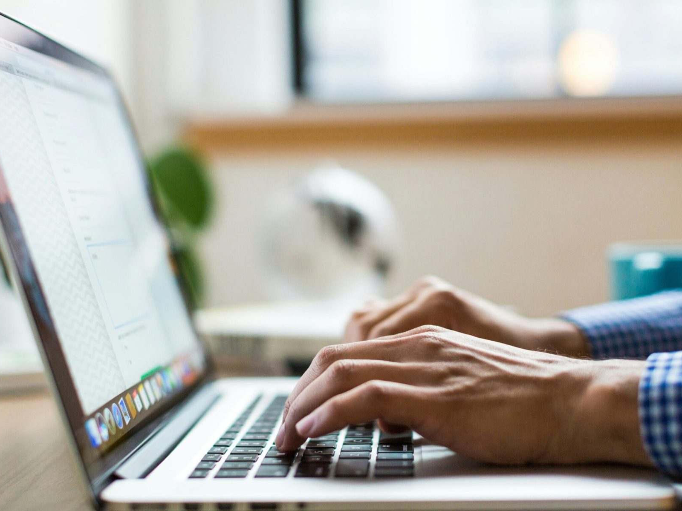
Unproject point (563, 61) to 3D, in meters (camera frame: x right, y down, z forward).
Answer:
(0.56, -0.48, 1.72)

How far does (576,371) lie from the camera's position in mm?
424

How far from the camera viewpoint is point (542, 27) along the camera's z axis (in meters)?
1.73

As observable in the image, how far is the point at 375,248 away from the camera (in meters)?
1.06

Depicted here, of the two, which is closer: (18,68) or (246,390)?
(18,68)

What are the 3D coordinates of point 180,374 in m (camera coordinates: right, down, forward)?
(-0.14, 0.10, 0.60)

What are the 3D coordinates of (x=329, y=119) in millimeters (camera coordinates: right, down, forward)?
(-25, -295, 1494)

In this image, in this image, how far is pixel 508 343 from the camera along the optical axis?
624mm

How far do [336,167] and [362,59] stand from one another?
0.41 meters

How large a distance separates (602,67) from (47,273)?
5.39ft

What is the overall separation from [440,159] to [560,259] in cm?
33

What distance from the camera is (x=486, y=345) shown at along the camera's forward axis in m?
0.45

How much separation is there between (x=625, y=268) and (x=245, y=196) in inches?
34.8

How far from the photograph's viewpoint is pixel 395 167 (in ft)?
4.92

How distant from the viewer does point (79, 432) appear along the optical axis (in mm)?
363

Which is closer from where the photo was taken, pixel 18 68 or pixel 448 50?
pixel 18 68

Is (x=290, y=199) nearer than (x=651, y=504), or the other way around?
(x=651, y=504)

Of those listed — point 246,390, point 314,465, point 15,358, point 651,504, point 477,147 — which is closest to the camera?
point 651,504

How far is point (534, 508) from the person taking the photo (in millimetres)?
327

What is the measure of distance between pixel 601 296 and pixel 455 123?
18.7 inches

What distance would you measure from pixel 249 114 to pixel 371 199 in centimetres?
53

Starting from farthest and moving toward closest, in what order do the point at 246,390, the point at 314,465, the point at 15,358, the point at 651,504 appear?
1. the point at 15,358
2. the point at 246,390
3. the point at 314,465
4. the point at 651,504

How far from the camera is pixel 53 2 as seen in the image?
120cm
